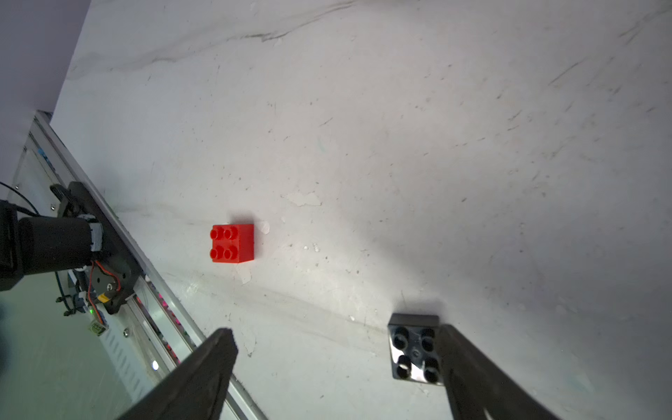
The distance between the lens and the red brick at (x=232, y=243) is 20.7 centimeters.
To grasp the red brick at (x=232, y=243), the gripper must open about 3.7 centimeters.
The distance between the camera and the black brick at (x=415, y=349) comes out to 14.5 centimeters.
